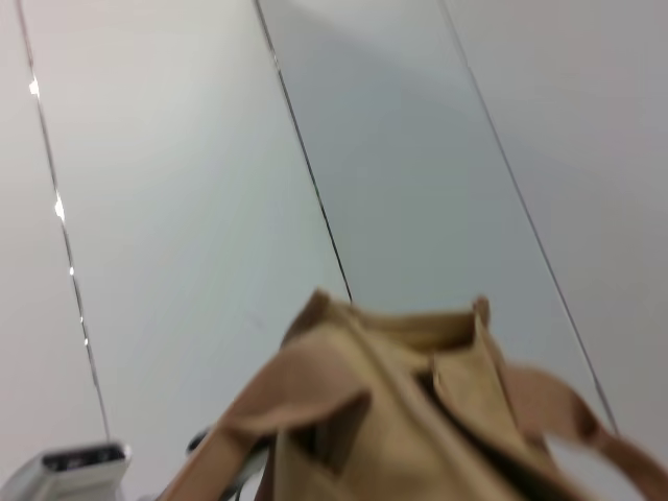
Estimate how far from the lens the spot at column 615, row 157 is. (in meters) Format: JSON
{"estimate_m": 0.599}
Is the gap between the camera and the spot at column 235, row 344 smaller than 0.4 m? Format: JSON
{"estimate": false}
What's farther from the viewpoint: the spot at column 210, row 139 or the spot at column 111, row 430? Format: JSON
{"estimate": "spot at column 210, row 139"}
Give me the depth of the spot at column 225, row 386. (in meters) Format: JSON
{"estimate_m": 0.916}
